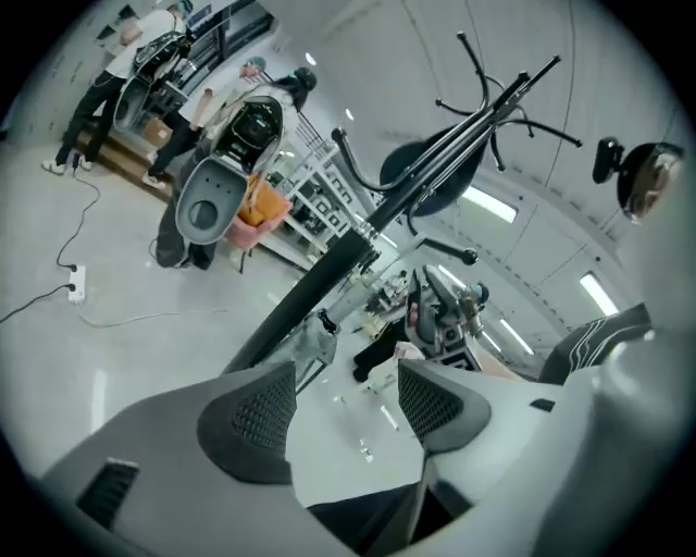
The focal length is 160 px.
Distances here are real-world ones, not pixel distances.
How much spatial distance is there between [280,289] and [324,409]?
137.9 centimetres

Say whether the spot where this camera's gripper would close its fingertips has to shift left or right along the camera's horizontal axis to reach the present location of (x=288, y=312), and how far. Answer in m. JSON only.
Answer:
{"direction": "left", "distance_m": 0.104}

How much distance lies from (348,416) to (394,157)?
67.36 inches

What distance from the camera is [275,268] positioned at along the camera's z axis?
2243mm

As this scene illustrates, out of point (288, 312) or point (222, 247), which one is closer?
point (288, 312)

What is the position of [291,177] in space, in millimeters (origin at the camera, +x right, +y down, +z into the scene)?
(-848, -1596, 2241)

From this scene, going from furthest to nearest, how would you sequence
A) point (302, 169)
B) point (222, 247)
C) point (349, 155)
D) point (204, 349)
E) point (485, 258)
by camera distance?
1. point (485, 258)
2. point (302, 169)
3. point (222, 247)
4. point (204, 349)
5. point (349, 155)

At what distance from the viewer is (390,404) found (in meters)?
1.753

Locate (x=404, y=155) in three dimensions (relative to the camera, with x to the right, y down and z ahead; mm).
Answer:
(95, -209, 226)

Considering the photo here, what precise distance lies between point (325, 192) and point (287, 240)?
1.259m

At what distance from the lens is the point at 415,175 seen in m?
0.223

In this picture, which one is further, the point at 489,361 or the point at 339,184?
the point at 339,184

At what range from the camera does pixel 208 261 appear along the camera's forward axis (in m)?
1.159

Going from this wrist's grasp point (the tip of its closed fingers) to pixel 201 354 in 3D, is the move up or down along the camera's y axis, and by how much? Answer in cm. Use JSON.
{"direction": "down", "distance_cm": 36.4}

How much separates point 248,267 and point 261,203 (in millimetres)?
725

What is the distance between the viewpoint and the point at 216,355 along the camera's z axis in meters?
0.783

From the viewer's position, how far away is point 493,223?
198.7 centimetres

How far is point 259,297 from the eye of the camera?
1.505m

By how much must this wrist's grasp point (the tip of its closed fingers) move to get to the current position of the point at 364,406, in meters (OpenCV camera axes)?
(0.179, 1.243, 1.338)

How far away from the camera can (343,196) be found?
2.599m

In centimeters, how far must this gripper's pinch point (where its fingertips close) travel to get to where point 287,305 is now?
18.4

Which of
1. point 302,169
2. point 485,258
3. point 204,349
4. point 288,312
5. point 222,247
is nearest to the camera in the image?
point 288,312

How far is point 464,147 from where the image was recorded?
20.3 centimetres

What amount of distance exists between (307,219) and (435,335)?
3241 millimetres

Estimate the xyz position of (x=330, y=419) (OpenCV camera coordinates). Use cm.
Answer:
(-13.0, 109.0, 106.2)

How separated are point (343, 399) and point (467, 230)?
3422mm

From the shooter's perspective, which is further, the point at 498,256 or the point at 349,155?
the point at 498,256
